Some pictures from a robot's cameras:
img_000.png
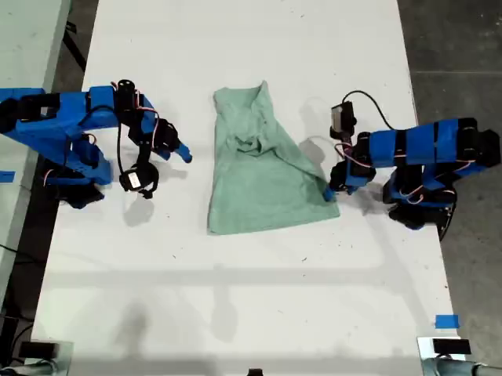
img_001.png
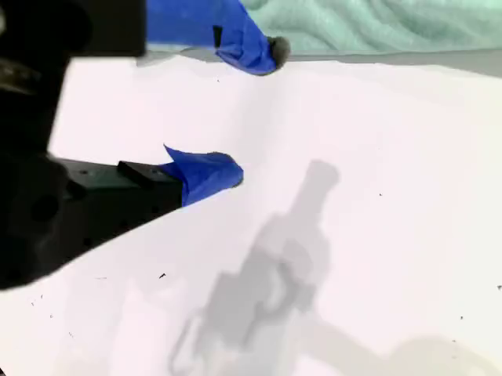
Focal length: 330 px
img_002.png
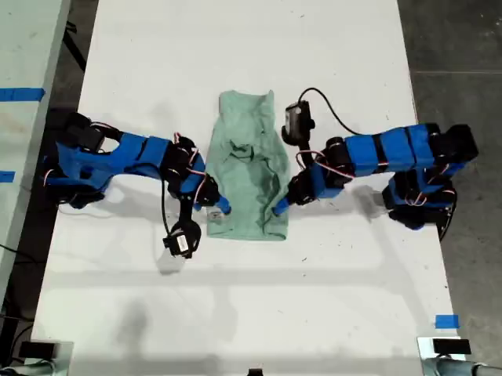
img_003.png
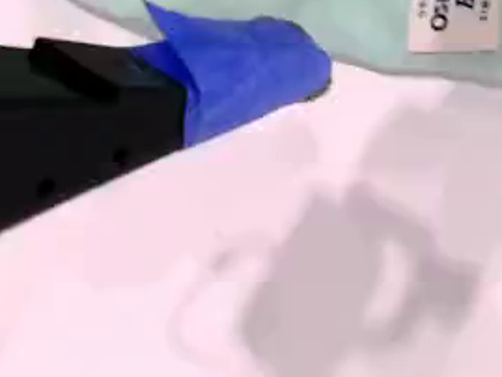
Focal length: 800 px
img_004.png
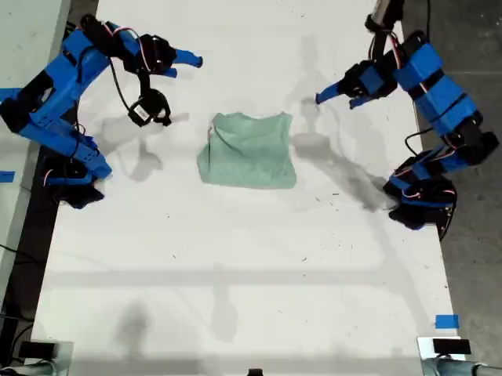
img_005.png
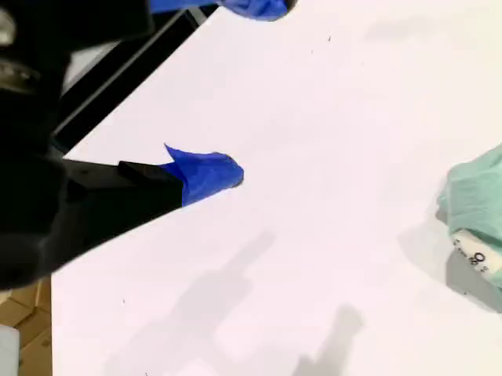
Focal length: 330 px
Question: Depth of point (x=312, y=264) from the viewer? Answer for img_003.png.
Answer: Estimated at 17.5 centimetres.

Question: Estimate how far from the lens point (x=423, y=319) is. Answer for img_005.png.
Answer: The camera is 14.3 centimetres from point (x=423, y=319).

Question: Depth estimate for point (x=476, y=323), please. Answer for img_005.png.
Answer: Maybe 13.3 centimetres.

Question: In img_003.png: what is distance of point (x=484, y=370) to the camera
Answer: Depth: 15.0 centimetres.

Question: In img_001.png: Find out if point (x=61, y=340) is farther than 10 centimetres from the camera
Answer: yes

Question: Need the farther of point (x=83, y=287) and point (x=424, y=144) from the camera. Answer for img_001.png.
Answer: Point (x=83, y=287), by depth.

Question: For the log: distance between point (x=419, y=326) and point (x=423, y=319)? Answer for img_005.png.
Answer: Best guess: 0.4 centimetres.

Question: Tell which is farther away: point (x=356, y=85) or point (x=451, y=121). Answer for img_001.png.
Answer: Point (x=356, y=85), by depth.

